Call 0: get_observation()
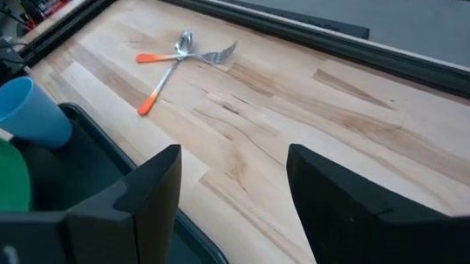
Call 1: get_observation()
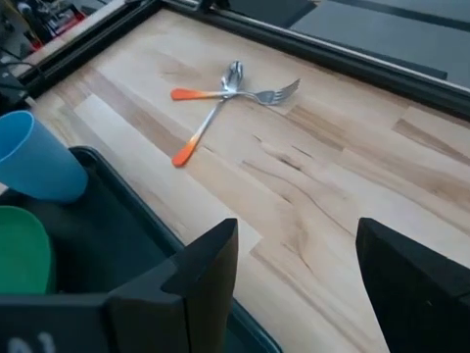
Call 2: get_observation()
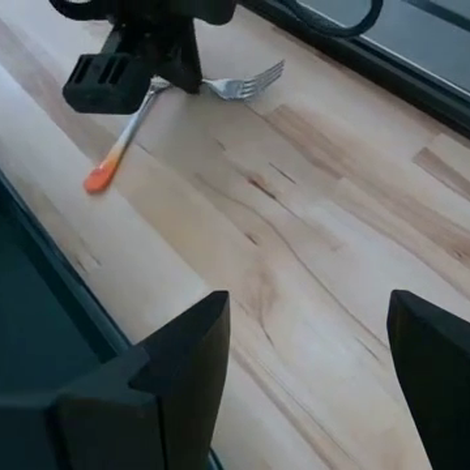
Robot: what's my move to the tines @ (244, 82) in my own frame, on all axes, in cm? 3.4 cm left, 5.2 cm up, 31.1 cm forward
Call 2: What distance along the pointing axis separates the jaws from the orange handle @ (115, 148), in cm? around 26.1 cm
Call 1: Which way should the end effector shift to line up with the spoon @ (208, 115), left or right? left
